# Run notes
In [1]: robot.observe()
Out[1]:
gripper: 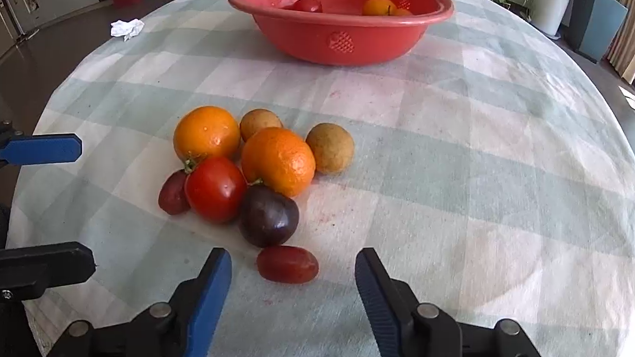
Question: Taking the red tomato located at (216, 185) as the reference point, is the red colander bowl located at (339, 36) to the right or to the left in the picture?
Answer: right

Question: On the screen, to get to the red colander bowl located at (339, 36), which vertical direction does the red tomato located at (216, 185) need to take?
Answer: up

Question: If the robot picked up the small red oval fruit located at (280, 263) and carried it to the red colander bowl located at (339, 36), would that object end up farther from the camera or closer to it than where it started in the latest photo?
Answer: farther

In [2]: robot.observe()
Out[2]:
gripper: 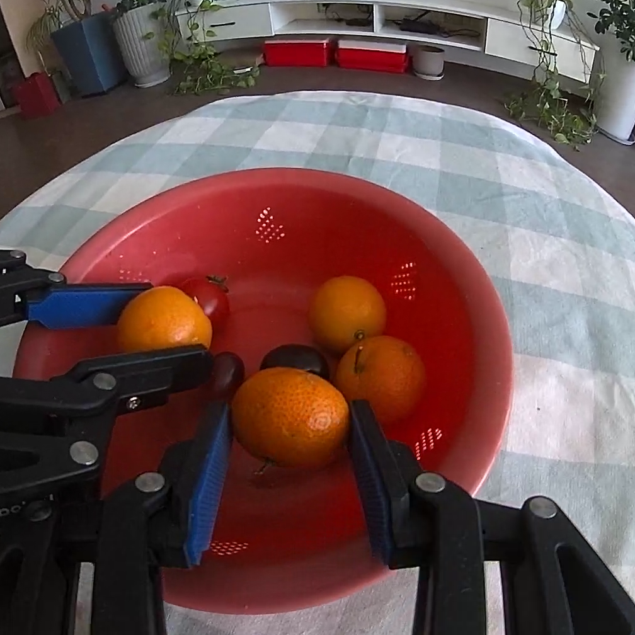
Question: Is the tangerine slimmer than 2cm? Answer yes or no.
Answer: no

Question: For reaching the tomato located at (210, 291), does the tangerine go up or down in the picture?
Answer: up

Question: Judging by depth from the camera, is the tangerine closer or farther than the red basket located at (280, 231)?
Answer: closer

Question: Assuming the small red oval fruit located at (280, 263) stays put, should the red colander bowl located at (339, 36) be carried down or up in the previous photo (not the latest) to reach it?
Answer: down

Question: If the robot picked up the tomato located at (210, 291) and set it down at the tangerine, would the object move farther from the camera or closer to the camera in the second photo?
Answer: closer

